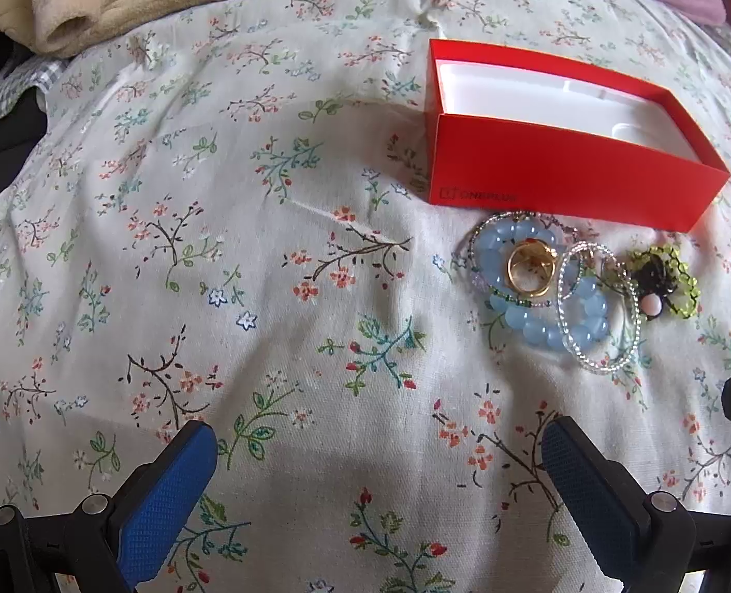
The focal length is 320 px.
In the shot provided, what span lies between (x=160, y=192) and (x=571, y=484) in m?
0.262

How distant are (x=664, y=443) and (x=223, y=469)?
7.76 inches

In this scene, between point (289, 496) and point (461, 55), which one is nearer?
point (289, 496)

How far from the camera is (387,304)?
16.7 cm

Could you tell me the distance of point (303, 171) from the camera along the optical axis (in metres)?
0.205

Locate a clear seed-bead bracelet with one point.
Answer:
(601, 308)

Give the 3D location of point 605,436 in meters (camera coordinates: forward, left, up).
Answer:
(0.131, -0.102, -0.060)

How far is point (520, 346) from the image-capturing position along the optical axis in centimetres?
16.0

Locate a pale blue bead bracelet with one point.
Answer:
(535, 331)

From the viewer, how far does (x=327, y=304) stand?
0.170 metres

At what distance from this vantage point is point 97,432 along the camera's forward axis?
0.148 meters

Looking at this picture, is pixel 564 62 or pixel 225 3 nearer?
pixel 564 62

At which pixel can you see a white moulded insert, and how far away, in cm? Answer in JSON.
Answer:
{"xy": [545, 104], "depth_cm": 18.7}

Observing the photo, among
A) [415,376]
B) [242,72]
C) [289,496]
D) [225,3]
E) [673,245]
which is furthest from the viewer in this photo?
[225,3]

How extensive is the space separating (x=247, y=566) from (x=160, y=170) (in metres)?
0.246

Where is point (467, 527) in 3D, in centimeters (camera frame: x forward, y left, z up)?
(12.3, -3.8, -8.9)

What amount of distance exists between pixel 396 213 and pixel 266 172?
8.3 cm

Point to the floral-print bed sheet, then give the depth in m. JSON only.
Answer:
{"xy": [278, 319], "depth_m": 0.168}

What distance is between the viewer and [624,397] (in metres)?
0.140

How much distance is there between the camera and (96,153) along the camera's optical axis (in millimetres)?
270

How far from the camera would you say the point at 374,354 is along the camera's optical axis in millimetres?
157
